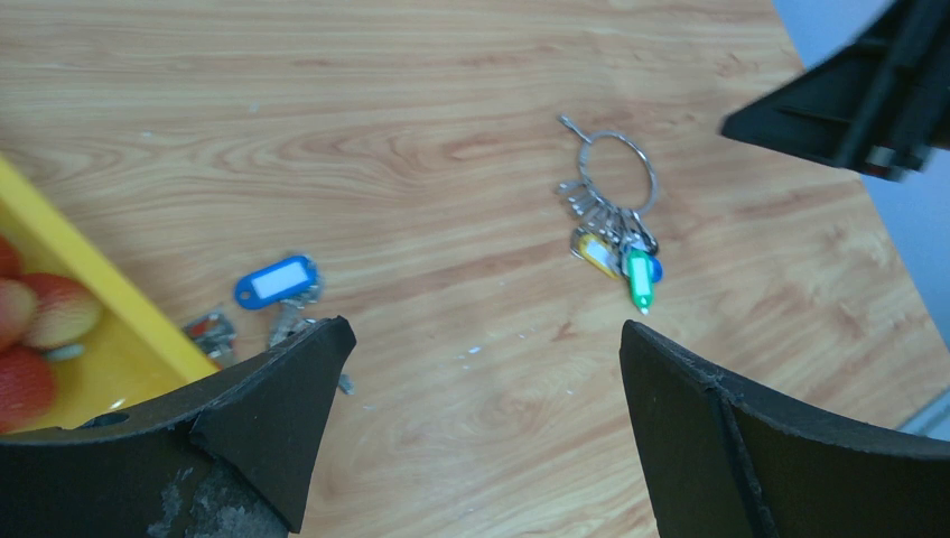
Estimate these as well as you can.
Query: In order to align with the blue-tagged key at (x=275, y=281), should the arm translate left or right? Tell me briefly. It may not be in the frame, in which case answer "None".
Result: Hmm, left.
